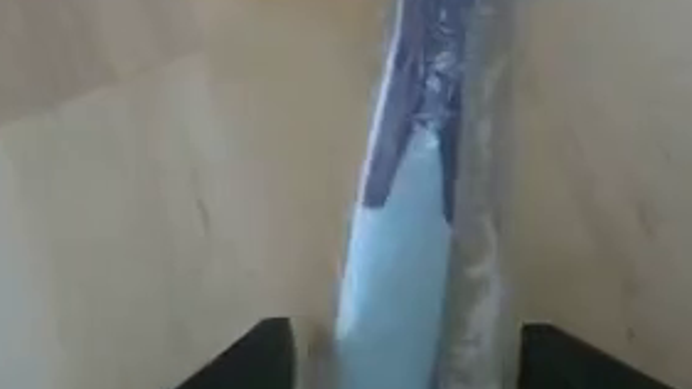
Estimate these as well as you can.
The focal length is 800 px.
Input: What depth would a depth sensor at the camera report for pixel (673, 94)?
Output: 4.1 in
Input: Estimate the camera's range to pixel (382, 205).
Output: 4.0 in
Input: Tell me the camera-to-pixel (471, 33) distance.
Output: 4.2 in
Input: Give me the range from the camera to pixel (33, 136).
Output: 4.5 in
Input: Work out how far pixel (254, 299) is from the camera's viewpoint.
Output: 4.3 in
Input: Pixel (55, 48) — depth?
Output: 4.6 in
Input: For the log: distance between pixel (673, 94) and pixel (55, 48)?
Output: 3.4 in
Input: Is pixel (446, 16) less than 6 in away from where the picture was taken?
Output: yep
